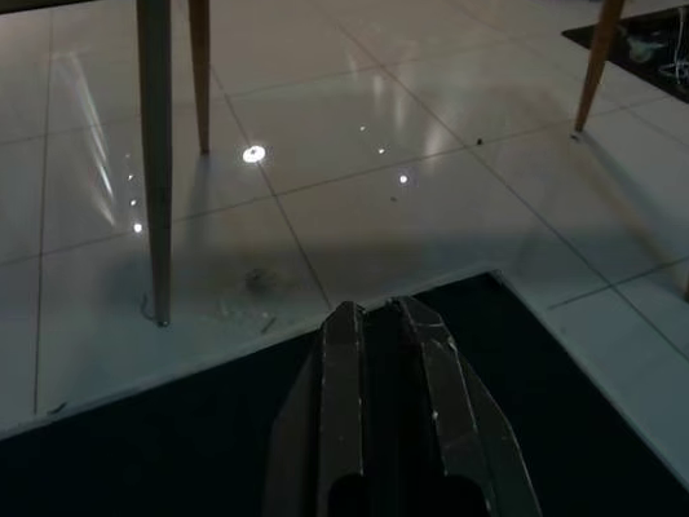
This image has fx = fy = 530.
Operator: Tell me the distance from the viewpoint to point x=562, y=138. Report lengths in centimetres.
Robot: 134.7
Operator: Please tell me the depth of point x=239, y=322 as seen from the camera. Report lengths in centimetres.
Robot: 92.9
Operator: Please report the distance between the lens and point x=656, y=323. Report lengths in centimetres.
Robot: 93.8
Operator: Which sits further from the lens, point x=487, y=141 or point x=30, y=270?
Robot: point x=487, y=141
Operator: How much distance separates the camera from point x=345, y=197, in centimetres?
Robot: 117.7
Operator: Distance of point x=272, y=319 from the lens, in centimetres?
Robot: 93.4
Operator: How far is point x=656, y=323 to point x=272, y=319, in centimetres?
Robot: 68.6
